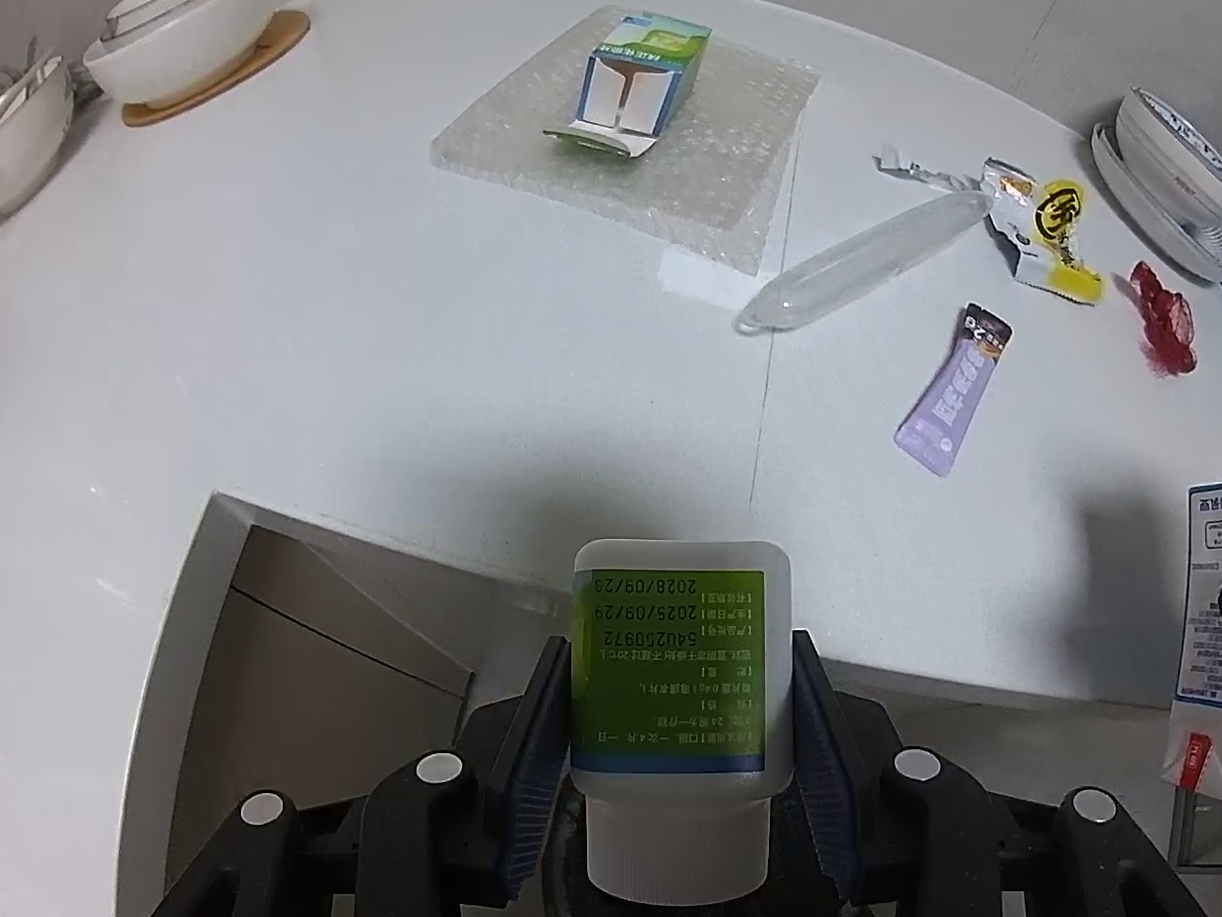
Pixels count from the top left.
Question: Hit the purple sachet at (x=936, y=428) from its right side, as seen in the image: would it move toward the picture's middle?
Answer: Yes.

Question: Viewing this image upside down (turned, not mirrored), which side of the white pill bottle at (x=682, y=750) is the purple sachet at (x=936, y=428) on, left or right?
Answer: Left.

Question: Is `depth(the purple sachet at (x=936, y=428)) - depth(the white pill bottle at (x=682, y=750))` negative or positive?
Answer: Positive.

